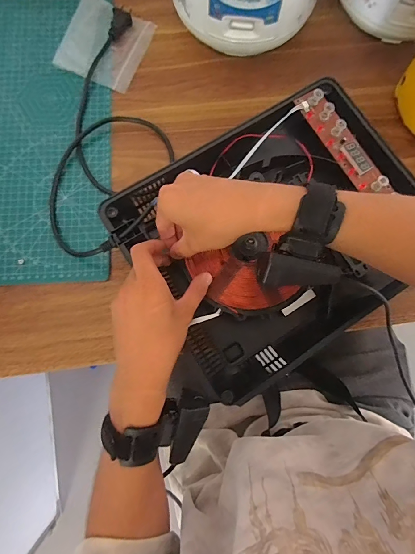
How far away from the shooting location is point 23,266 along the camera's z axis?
413mm

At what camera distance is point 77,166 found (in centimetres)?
44.3

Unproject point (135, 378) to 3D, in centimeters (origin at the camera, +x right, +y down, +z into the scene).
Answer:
(-6.2, 8.8, 28.0)

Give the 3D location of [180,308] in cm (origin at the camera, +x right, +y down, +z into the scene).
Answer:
(-2.6, 3.1, 31.6)

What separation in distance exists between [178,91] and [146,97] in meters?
0.047

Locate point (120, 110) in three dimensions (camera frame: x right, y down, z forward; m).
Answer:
(-0.122, -0.233, 0.464)

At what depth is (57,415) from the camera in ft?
3.537

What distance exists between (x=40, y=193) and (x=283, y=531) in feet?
1.483

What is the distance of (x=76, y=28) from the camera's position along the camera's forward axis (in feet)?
1.583

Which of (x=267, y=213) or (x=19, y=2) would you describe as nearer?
(x=267, y=213)

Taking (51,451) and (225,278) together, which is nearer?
(225,278)

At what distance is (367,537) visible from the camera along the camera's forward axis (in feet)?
0.770

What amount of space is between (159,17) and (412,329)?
25.41 inches

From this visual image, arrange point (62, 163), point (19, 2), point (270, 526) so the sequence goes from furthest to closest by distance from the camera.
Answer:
1. point (19, 2)
2. point (62, 163)
3. point (270, 526)

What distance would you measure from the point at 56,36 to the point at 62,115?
132 mm

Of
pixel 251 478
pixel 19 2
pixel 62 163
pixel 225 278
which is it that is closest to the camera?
pixel 251 478

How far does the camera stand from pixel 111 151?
0.451 metres

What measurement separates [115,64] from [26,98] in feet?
0.439

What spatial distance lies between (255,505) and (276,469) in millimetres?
51

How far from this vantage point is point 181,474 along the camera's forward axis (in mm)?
471

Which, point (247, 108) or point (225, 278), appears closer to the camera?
point (225, 278)

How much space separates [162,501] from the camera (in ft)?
1.052

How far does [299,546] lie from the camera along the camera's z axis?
0.221m
